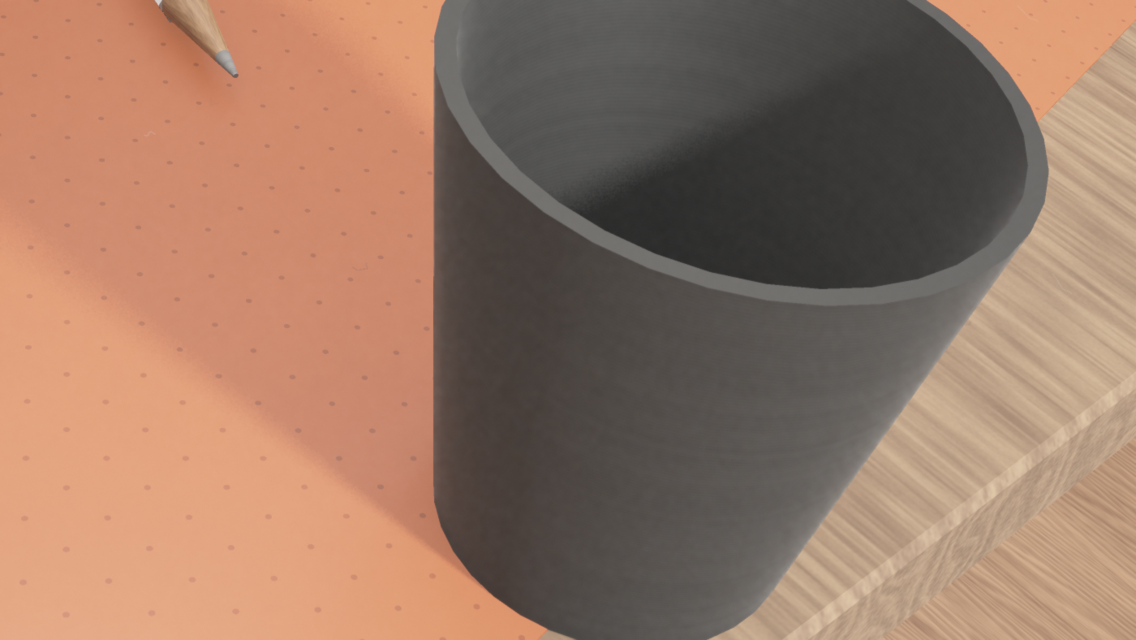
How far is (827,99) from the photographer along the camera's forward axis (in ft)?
1.01

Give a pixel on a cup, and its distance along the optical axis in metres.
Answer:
(664, 376), 0.253 metres

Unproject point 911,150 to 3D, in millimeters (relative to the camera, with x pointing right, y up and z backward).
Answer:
(53, 26, -301)

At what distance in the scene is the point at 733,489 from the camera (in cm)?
27.2

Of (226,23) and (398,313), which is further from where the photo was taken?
(226,23)

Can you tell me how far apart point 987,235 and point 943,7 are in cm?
20.2

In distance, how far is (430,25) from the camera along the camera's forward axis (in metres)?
0.42

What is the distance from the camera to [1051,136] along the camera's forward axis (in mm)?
435

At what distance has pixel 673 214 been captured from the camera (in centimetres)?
32.8

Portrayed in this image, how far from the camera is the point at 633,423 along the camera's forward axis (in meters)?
0.26

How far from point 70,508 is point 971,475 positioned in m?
0.16

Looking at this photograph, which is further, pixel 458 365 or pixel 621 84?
pixel 621 84

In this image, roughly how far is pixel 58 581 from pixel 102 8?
0.486ft

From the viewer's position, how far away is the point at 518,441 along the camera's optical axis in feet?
0.91

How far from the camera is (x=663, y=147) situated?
1.052ft

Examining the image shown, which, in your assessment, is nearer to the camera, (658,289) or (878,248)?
(658,289)

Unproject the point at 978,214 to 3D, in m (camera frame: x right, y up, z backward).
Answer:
(0.059, 0.015, -0.283)

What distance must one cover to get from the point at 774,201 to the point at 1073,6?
189 mm
